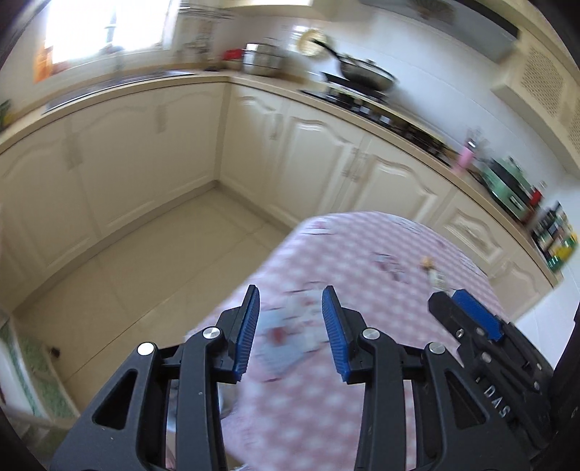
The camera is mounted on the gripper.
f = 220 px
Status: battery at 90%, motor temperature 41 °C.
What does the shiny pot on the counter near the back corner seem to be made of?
Shiny metal
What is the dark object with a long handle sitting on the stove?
It is a frying pan or wok.
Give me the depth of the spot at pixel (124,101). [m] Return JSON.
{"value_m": 0.598}
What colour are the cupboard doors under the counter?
The cupboard doors are cream or off-white.
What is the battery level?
90%
